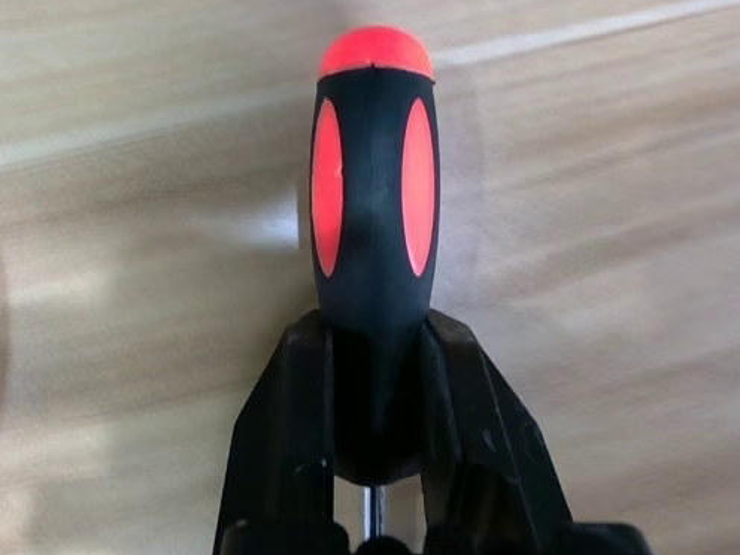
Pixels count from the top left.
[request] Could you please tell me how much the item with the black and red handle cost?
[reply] I'm afraid I can't tell its price from the photo.
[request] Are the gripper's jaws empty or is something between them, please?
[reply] Something is between them: the lower part of a black and red handle.
[request] How far apart are the screwdriver seen at <375, 194> and point <596, 375> in real space, point to point (mm)? Roughly is fine. Don't use digits.
[reply] seventy-two millimetres
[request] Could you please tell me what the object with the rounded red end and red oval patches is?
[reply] A screwdriver
[request] What depth would a depth sensor at the camera report for the screwdriver seen at <375, 194> (mm)? Roughly is fine. Don't use digits.
[reply] ninety-seven millimetres
